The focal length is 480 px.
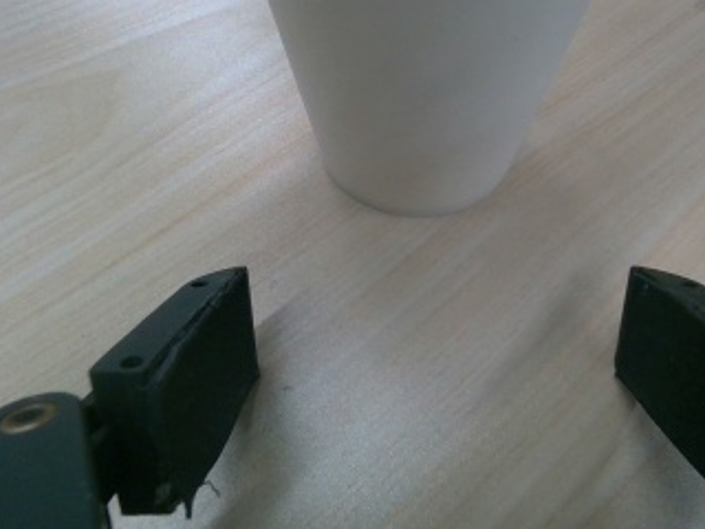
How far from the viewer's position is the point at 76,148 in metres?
0.142

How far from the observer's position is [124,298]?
117 mm

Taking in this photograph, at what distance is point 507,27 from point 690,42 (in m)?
0.123

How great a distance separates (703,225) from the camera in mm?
114

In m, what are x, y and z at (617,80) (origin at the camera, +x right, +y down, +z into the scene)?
(0.083, -0.057, 0.142)

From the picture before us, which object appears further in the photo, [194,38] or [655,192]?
[194,38]

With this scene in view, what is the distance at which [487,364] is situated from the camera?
10.1cm

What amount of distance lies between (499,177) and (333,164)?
0.042m

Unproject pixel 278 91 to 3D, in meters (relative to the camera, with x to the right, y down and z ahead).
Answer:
(-0.022, -0.053, 0.148)

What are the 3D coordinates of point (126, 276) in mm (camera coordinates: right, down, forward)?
(-55, 3, 121)

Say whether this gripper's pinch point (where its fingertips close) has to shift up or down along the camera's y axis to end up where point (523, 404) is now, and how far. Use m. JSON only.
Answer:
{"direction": "down", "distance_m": 0.021}

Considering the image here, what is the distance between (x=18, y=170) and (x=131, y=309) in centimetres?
5.9

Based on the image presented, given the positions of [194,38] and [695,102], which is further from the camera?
[194,38]

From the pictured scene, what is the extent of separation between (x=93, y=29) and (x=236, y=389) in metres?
0.147

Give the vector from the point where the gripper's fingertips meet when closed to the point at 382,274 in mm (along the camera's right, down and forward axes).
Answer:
(-11, -5, 2)

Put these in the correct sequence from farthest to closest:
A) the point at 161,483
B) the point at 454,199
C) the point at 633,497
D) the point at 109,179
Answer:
the point at 109,179 → the point at 454,199 → the point at 633,497 → the point at 161,483

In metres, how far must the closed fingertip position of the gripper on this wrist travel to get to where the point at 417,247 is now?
0.013

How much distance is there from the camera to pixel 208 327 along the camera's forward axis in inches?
2.91

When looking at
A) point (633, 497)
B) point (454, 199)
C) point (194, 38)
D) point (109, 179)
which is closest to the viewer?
point (633, 497)

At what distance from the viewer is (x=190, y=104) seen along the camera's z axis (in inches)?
5.83

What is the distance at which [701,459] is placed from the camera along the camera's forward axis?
6.6 cm

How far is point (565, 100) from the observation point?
0.457ft

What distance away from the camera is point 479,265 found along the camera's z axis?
0.114 metres

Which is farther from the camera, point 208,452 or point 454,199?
point 454,199

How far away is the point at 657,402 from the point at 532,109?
0.062 meters

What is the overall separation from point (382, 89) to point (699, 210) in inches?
3.59

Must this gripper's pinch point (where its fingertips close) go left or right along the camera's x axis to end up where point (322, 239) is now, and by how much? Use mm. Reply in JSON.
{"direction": "left", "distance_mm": 26}
